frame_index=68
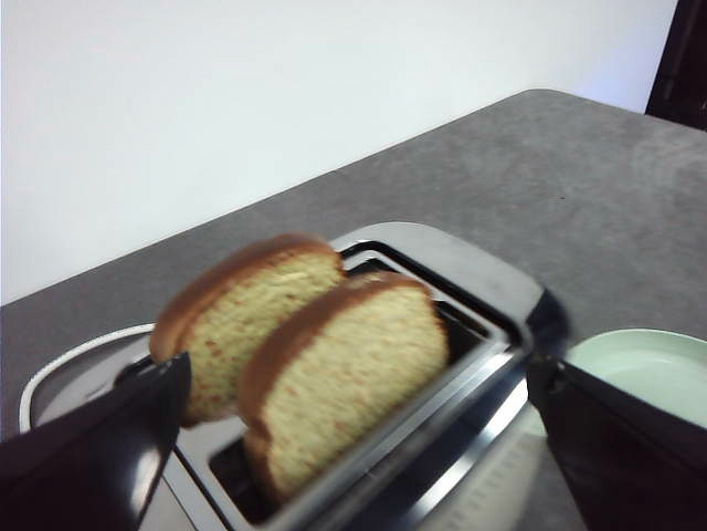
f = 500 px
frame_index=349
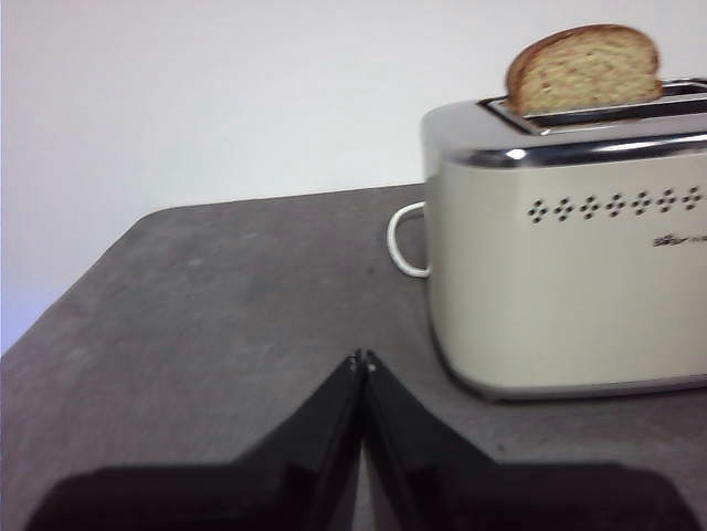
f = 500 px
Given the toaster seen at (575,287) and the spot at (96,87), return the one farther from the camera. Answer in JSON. {"answer": "spot at (96,87)"}
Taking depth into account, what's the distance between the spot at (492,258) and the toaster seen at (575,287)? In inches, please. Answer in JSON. {"answer_in": 2.0}
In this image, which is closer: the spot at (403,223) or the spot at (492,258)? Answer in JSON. {"answer": "spot at (492,258)"}
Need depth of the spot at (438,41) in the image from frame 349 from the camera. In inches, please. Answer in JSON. {"answer_in": 27.7}
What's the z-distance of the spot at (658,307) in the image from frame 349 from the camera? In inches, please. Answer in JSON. {"answer_in": 11.6}
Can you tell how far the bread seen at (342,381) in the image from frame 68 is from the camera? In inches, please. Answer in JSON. {"answer_in": 8.1}
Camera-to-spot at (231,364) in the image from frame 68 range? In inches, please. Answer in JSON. {"answer_in": 9.0}
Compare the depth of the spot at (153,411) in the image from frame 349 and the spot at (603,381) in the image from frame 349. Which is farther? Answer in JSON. {"answer": "spot at (153,411) in the image from frame 349"}
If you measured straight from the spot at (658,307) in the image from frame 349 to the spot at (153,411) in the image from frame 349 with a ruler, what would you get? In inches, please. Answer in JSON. {"answer_in": 13.8}
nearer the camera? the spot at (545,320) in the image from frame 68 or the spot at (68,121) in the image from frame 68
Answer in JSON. {"answer": "spot at (545,320) in the image from frame 68"}
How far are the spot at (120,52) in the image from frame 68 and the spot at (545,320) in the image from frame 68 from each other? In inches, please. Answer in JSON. {"answer_in": 19.7}
